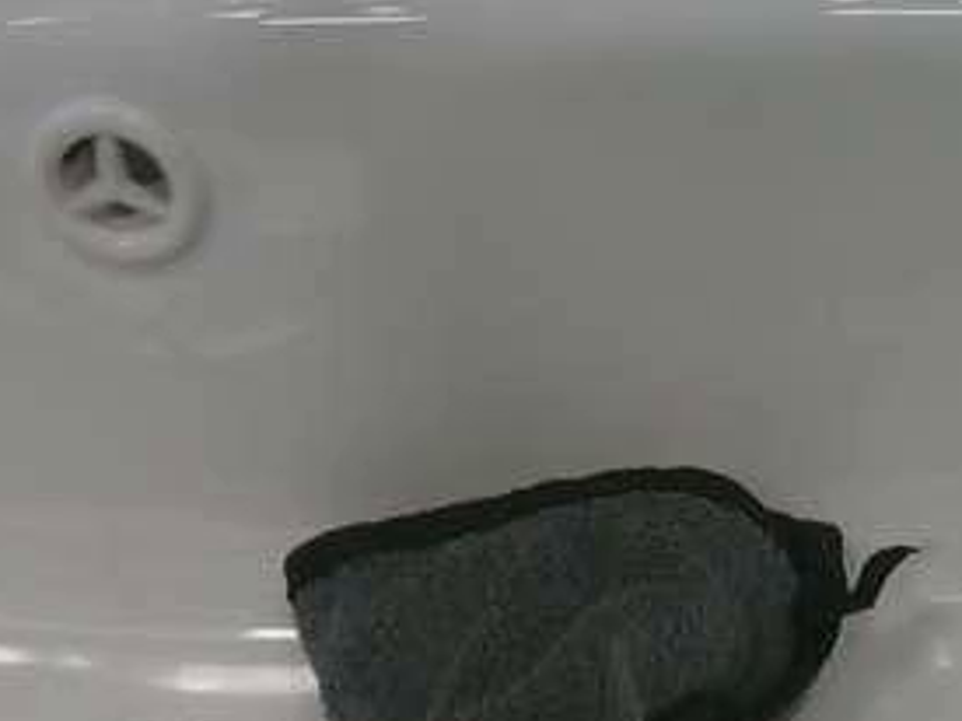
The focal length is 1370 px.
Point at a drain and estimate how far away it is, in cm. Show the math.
Location: (124, 190)
Endpoints: (40, 182), (201, 182)
Apparent size = 201 - 40 = 161 px
Actual size ≈ 2.6 cm
Distance = focal length · actual size / apparent size = 1370 · 2.6 / 161 = 22.1 cm
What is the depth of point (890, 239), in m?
0.203
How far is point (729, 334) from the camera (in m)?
0.218
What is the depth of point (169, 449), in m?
0.245
